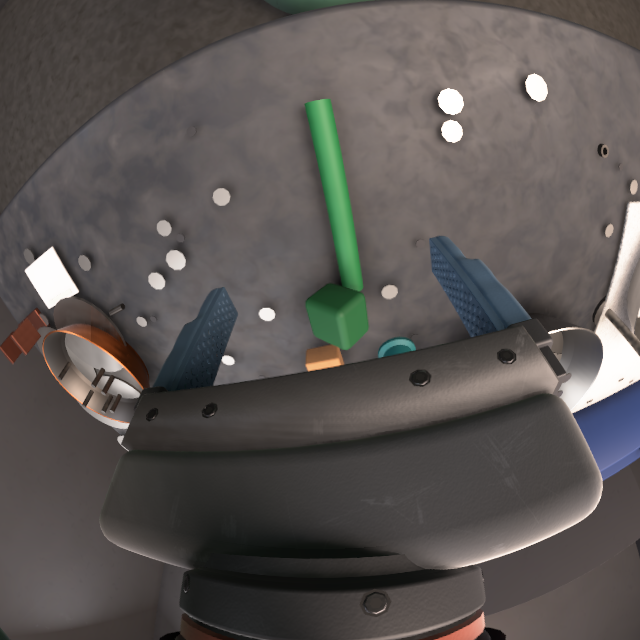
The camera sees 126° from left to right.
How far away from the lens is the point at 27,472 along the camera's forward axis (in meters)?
0.827

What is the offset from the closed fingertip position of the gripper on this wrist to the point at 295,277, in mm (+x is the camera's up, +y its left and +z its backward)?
(31, 35, -213)

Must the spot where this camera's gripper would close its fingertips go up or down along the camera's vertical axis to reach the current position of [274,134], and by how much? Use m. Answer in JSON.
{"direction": "up", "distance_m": 0.169}

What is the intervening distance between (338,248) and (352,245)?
0.016 metres

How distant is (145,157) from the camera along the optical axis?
0.260m

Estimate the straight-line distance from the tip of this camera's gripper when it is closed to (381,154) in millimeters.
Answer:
203

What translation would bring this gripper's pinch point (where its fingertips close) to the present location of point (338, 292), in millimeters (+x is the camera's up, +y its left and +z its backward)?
(9, -18, -186)

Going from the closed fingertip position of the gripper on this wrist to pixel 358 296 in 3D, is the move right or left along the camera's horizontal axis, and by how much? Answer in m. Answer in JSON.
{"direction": "right", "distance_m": 0.040}

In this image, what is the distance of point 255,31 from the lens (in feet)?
0.602

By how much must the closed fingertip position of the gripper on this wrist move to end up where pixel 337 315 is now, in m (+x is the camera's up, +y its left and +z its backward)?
(-0.018, -0.015, -0.159)

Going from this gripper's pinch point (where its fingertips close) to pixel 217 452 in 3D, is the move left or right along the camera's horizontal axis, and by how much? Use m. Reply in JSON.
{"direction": "left", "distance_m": 0.026}

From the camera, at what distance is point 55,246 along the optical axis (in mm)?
317

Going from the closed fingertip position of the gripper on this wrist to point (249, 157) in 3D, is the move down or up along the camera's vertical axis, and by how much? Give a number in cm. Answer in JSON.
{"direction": "up", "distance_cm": 15.1}

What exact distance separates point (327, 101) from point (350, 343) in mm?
261

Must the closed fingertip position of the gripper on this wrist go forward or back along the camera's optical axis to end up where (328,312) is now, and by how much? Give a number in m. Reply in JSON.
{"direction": "forward", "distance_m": 0.167}

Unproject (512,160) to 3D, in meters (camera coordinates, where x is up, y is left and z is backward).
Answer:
(0.190, -0.229, -0.257)

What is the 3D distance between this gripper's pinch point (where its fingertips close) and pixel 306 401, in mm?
98

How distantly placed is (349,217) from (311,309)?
0.113 metres

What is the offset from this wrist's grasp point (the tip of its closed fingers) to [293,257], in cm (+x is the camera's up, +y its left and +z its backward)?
(5.3, 3.6, -19.6)

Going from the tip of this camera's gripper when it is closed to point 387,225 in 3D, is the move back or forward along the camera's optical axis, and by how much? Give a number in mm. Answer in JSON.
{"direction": "forward", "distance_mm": 169}
